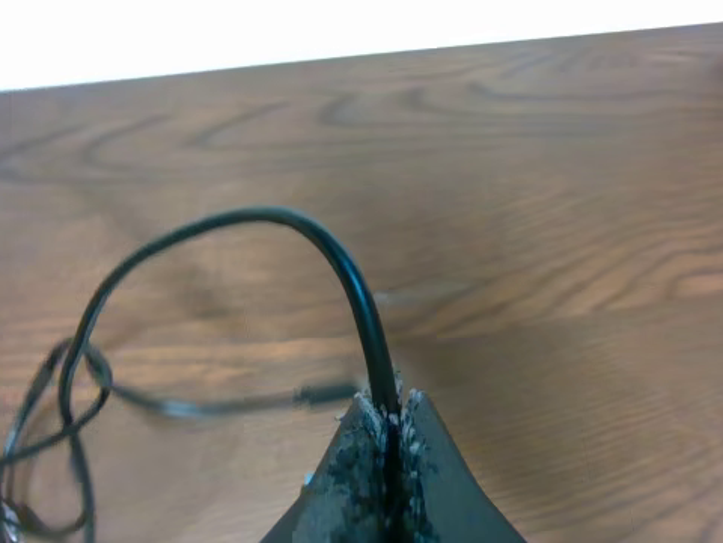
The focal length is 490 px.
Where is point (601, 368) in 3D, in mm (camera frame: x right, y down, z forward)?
(194, 78, 385)

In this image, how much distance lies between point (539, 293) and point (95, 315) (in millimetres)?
373

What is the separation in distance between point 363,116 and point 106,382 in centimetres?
34.3

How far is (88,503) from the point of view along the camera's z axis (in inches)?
13.46

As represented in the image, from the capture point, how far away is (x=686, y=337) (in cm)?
39.7

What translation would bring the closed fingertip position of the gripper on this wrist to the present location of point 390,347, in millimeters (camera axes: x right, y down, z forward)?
(20, 27, 300)

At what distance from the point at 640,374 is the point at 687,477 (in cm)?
7.9

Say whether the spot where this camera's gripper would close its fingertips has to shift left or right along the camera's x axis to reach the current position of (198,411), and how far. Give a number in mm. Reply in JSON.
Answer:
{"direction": "left", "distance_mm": 126}

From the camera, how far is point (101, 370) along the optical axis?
1.266 ft

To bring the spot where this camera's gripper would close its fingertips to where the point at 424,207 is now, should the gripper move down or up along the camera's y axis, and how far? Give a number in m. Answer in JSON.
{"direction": "up", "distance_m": 0.095}

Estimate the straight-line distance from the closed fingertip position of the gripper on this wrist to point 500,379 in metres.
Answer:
0.310

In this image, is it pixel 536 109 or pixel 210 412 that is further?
pixel 536 109

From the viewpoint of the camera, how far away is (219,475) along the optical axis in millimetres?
350

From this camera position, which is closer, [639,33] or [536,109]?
[536,109]

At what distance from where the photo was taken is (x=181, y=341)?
397mm

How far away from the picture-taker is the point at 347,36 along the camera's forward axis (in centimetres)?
53.4

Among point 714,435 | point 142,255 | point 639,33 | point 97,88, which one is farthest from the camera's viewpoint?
point 639,33

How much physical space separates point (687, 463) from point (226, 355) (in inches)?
14.17

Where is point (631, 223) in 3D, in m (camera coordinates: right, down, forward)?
(0.257, -0.045, 0.451)

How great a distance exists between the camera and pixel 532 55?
1.842 ft

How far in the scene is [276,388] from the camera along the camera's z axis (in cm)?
37.9

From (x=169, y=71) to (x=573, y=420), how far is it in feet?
1.731

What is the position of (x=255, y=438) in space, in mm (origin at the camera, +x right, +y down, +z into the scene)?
(-77, 122, 362)

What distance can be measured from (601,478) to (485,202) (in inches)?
9.91

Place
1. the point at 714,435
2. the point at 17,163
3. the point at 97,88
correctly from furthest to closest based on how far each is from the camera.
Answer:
the point at 97,88, the point at 17,163, the point at 714,435

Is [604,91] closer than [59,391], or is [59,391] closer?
[59,391]

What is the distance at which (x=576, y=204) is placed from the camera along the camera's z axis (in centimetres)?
46.2
